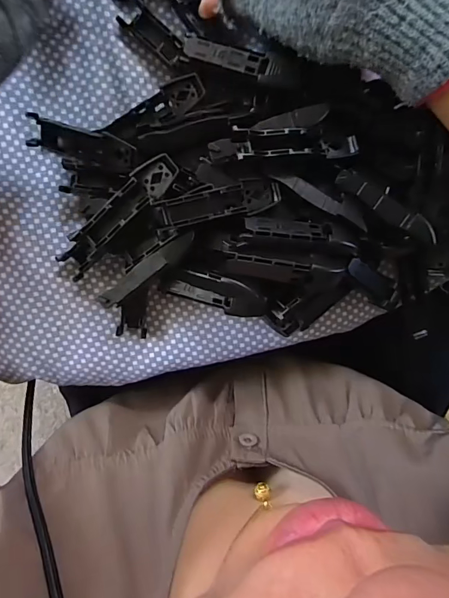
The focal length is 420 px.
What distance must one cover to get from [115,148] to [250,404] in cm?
19.5

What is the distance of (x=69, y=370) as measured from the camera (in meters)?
0.27

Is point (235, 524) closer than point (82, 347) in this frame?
Yes

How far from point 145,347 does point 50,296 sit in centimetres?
6.6

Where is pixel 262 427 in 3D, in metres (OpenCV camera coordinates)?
(0.027, 0.090, 0.293)

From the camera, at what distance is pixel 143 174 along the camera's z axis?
0.713ft

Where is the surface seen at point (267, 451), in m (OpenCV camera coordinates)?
(0.029, 0.102, 0.279)

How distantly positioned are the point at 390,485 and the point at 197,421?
12.3 centimetres

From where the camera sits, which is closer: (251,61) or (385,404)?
(251,61)

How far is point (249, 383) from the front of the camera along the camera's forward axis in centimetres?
31.9

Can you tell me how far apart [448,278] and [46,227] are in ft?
0.85

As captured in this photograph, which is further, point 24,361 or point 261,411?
point 261,411

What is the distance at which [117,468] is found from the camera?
9.92 inches

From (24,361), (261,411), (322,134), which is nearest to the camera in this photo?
(322,134)

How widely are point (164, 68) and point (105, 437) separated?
0.756 feet

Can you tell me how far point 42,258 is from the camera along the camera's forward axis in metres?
0.25

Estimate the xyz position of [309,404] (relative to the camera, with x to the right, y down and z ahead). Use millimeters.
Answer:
(60, 74, 294)

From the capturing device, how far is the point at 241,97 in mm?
240

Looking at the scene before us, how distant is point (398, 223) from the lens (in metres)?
0.23

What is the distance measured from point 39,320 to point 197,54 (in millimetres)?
180

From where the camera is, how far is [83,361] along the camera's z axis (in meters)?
0.27

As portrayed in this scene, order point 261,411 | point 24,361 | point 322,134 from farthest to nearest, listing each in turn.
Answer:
point 261,411 → point 24,361 → point 322,134

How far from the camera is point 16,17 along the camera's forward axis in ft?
0.60
